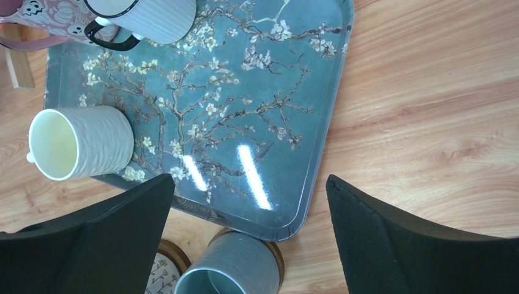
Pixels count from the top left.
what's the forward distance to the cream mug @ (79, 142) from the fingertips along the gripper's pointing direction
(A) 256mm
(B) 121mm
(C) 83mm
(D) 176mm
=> B
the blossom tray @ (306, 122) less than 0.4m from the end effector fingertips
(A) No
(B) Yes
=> B
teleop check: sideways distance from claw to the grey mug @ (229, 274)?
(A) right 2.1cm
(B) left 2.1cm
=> B
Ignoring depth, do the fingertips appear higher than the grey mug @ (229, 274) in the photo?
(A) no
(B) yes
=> B
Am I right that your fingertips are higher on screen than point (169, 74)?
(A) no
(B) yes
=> A
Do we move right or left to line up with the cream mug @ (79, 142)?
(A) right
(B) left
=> B
